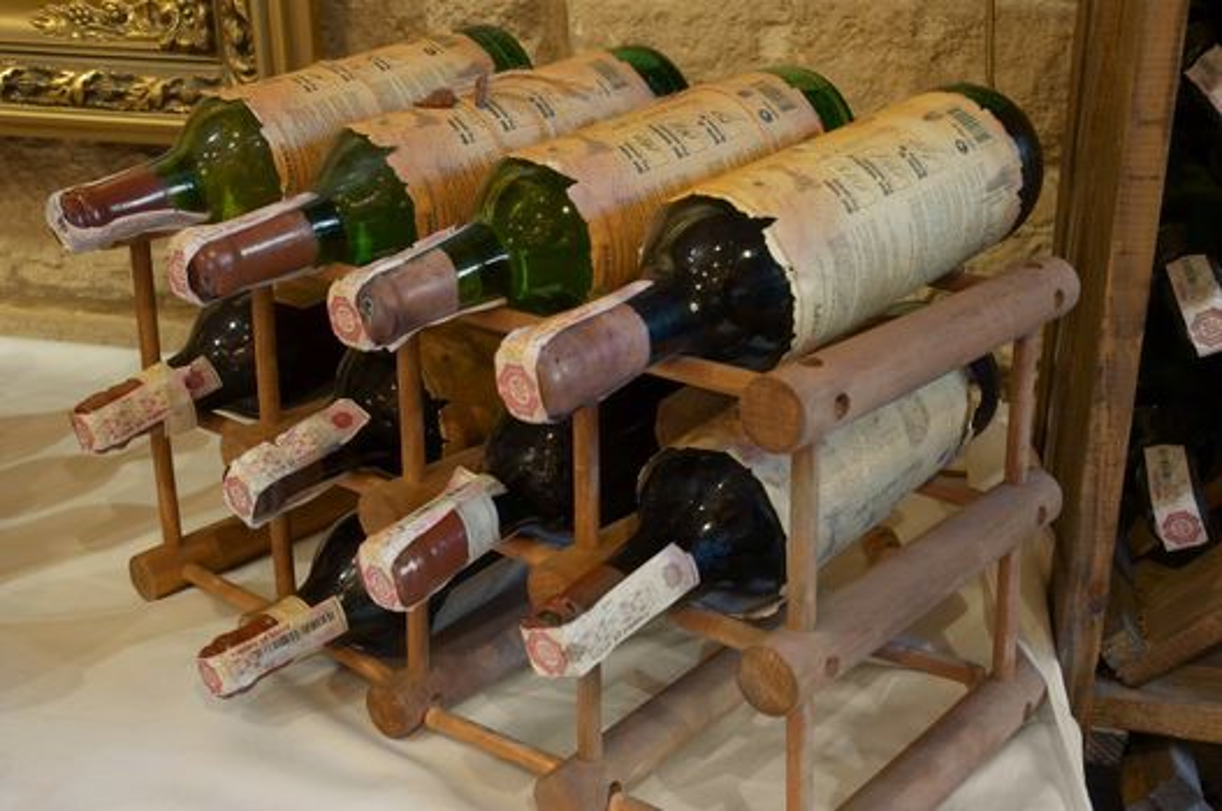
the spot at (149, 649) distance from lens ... 1.31 meters
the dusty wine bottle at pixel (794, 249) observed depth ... 1.06 meters
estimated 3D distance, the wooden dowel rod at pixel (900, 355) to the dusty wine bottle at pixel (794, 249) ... 0.06 meters
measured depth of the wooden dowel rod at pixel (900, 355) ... 1.06 meters
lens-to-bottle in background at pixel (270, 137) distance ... 1.24 meters
